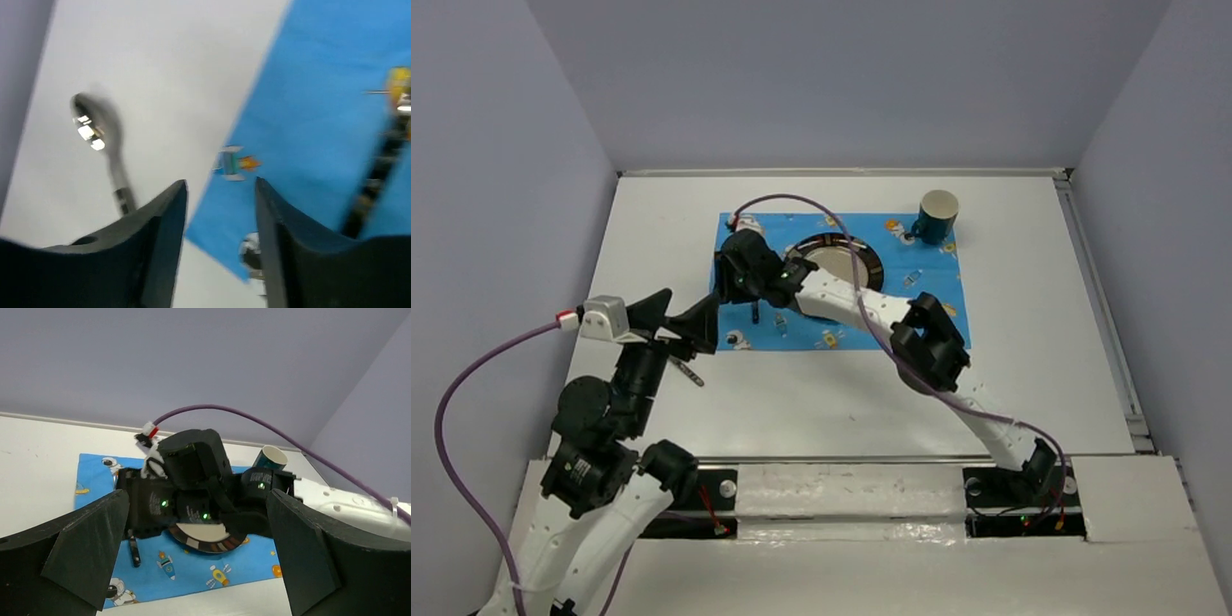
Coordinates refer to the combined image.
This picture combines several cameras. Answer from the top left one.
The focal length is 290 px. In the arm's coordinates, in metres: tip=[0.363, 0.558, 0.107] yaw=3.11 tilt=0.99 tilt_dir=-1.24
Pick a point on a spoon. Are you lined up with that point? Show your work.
Spoon: pixel (95, 120)
Where the gripper would land, going straight down: (267, 176)
Gap right in the image ≈ -0.167 m
Gap up in the image ≈ 0.050 m
Image right, in the arm's axes = (cos(yaw), sin(yaw)) = (cos(3.11), sin(3.11)) = (-1.000, 0.032)
Image up, in the arm's axes = (-sin(yaw), cos(yaw)) = (-0.032, -1.000)
Move = gap right · image right + gap up · image up = -0.167 · (-1.000, 0.032) + 0.050 · (-0.032, -1.000) = (0.165, -0.055) m
Target = tip + move = (0.363, 0.558) + (0.165, -0.055) = (0.528, 0.503) m
Length of the move = √(0.165² + (-0.055)²) = 0.174 m
Lined up (within 0.02 m)? 0.174 ≥ 0.02, so no
